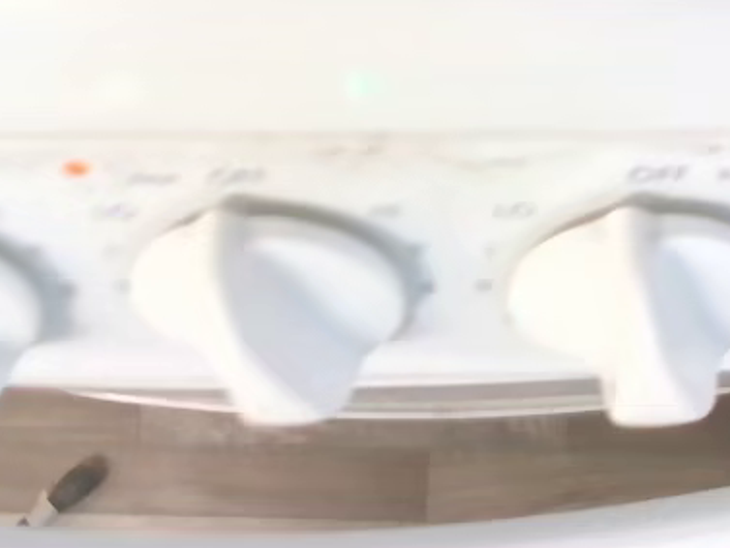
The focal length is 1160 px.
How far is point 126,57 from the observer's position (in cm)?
17.2

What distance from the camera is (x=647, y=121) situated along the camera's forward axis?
0.574 ft

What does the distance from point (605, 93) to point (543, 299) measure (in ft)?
0.165

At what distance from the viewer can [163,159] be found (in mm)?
195

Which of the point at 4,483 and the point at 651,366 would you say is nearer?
the point at 651,366

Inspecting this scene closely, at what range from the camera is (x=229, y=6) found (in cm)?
16.4

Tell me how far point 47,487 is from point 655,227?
1.023 m

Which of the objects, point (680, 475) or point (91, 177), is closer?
point (91, 177)

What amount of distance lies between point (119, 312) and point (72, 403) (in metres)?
0.936

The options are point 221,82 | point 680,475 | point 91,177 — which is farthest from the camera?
point 680,475

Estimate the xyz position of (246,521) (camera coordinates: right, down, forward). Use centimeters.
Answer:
(-11.1, 23.4, 111.2)

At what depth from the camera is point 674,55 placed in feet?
0.538

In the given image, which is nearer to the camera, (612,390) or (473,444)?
(612,390)

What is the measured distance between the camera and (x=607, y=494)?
3.509 ft

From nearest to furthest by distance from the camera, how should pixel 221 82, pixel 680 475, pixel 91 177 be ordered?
1. pixel 221 82
2. pixel 91 177
3. pixel 680 475

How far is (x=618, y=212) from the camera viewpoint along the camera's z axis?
0.627 feet

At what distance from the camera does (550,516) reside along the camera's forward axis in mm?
308

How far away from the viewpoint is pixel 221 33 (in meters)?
0.167

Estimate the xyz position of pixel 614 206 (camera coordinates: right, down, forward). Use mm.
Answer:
(43, -12, 195)

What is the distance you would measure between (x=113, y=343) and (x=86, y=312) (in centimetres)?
1.3

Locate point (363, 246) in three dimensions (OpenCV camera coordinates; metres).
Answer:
(0.000, -0.005, 0.205)

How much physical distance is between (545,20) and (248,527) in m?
0.995

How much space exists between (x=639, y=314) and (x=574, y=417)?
0.914 m
